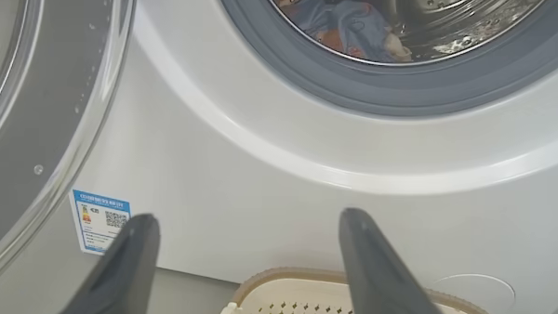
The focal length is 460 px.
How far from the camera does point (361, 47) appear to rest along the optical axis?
1.559 feet

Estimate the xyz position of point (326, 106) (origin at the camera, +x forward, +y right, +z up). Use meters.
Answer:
(0.403, 0.041, 0.044)

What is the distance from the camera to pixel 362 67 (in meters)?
0.419

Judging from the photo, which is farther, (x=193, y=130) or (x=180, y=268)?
(x=180, y=268)

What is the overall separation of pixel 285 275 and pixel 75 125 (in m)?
0.287

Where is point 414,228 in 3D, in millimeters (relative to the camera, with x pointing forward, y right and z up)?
(460, 133, -71)

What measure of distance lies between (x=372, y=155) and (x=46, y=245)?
42.7 cm

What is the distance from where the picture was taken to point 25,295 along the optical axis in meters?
0.524

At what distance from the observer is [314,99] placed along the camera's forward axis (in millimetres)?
400

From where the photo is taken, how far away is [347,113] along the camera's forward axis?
1.331 feet

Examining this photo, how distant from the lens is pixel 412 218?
17.79 inches

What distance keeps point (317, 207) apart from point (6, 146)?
0.996 feet

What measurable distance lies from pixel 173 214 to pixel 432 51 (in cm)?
31.2

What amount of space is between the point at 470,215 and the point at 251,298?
8.69 inches

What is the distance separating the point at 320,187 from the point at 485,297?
23.8 centimetres

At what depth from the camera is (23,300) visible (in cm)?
51.9

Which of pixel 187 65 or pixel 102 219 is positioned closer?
pixel 187 65

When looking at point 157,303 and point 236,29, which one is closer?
point 236,29

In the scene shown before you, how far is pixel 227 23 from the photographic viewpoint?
0.364 meters

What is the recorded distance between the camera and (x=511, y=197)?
420mm

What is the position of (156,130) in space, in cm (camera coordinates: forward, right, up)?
(41.9, -11.4, 2.4)
